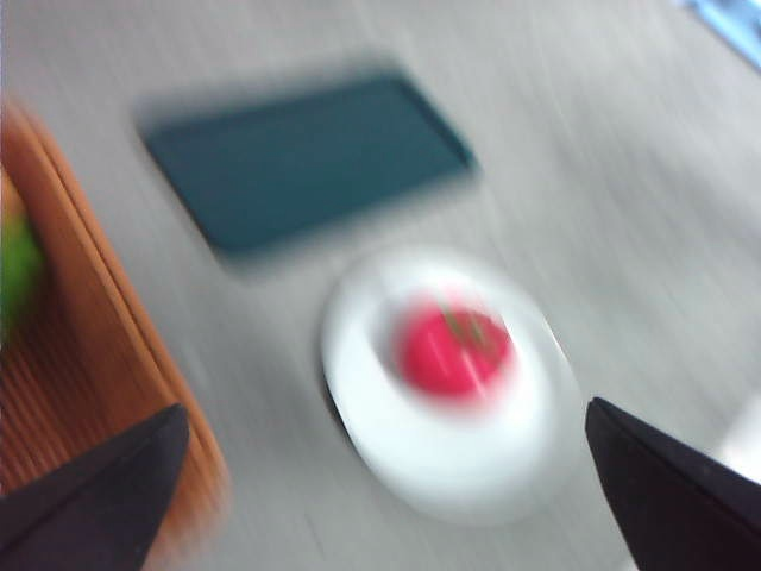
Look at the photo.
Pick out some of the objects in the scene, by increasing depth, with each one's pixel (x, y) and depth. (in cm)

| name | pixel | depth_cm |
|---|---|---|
| green vegetable | [20, 257] | 30.7 |
| brown box | [89, 364] | 31.3 |
| red tomato | [458, 352] | 35.6 |
| white plate | [500, 460] | 37.2 |
| dark green tray | [255, 176] | 42.8 |

